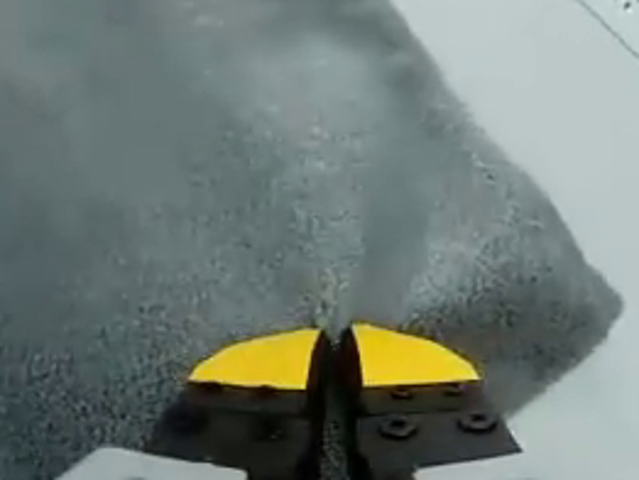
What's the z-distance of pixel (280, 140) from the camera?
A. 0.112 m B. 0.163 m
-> B
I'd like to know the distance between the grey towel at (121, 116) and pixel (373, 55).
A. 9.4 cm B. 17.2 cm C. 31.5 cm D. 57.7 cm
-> A
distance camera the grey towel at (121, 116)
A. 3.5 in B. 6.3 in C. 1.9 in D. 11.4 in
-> B
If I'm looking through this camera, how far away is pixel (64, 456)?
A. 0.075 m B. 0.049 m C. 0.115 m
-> C
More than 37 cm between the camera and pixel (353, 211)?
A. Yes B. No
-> B
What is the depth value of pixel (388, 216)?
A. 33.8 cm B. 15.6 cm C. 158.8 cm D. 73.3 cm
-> B
